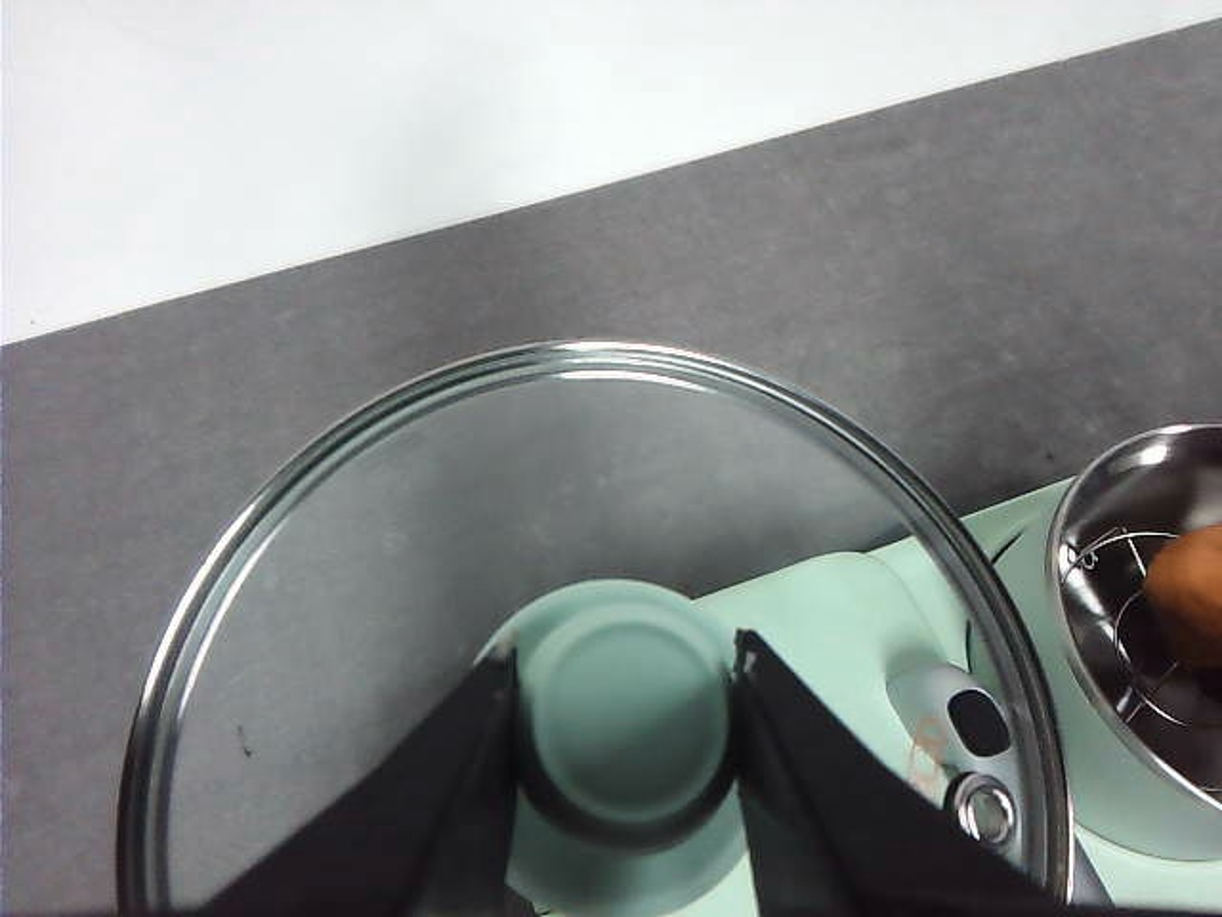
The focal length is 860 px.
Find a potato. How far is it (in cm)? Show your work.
Pixel: (1192, 595)
Edges: (1180, 533), (1180, 665)
Span in pixels = 665 - 533 = 132 px
True span ≈ 5.6 cm
Distance = focal length * true span / span in pixels = 860 * 5.6 / 132 = 36.5 cm
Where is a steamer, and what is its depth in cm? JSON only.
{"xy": [1125, 480], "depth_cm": 35.5}
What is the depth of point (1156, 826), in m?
0.33
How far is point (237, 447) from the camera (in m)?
0.50
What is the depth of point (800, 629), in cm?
37.7
